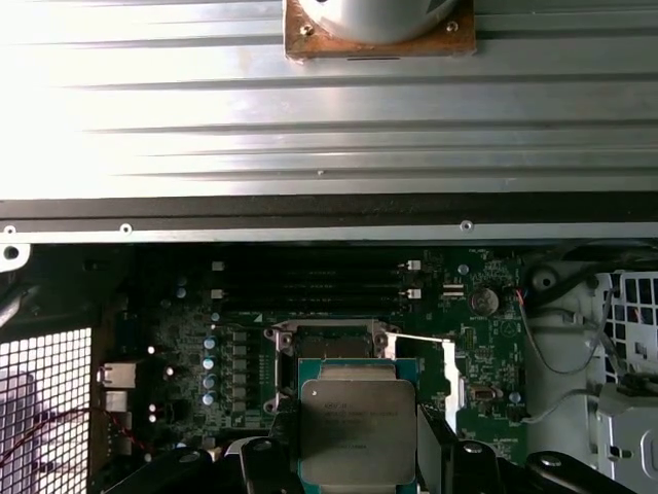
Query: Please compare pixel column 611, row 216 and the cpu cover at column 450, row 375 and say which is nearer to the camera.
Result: pixel column 611, row 216
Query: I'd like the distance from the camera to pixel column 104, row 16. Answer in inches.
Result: 13.9 inches
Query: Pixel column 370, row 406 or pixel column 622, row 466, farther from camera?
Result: pixel column 622, row 466
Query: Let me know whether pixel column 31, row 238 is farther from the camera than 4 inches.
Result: yes
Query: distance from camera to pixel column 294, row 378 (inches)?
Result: 11.8 inches
